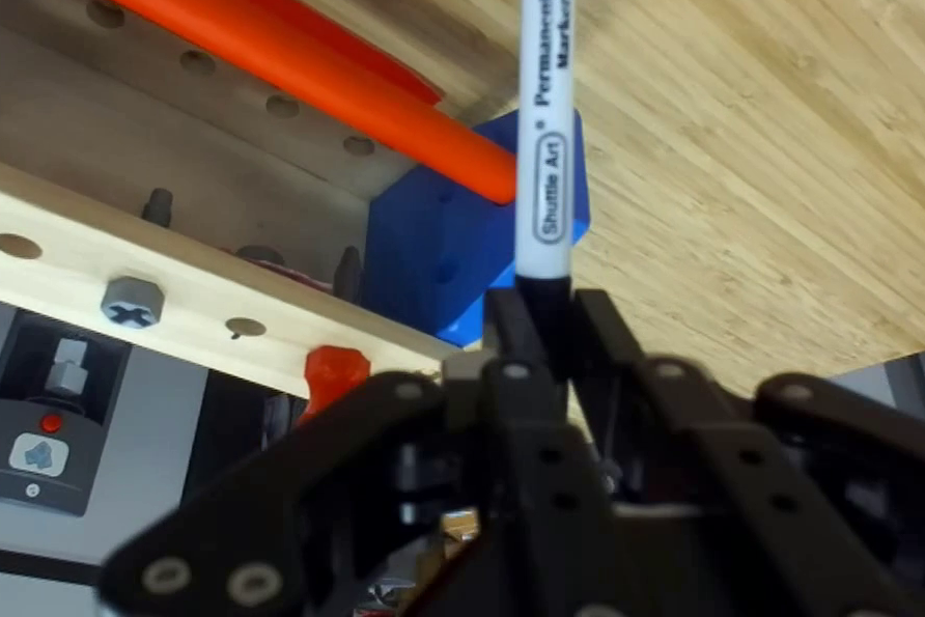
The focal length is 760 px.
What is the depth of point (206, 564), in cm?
8.4
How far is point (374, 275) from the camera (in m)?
0.355
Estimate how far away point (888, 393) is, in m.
0.979
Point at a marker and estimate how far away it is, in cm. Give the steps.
Location: (542, 234)
Opposite edges: (519, 97), (572, 99)
Apparent size = sqrt((572 - 519)^2 + (99 - 97)^2) = 53 px
Real size: about 1.1 cm
Distance = focal length * real size / apparent size = 760 * 1.1 / 53 = 15.8 cm
